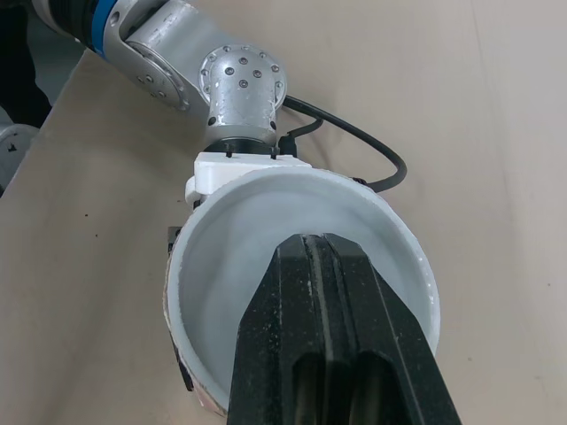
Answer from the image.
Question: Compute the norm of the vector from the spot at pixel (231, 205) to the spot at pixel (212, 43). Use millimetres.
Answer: About 168 mm apart.

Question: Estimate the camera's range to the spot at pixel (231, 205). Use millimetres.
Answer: Around 92 mm.

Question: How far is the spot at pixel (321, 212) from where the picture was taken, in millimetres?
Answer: It's roughly 101 mm from the lens.

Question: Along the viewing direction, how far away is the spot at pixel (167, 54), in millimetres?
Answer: Roughly 208 mm from the viewpoint.

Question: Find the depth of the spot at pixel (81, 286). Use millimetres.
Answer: The camera is 208 mm from the spot at pixel (81, 286).

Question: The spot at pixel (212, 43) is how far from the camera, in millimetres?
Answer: Depth: 219 mm.

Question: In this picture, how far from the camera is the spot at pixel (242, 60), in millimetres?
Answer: Close to 211 mm.

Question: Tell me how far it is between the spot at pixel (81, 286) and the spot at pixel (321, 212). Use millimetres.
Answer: I get 176 mm.

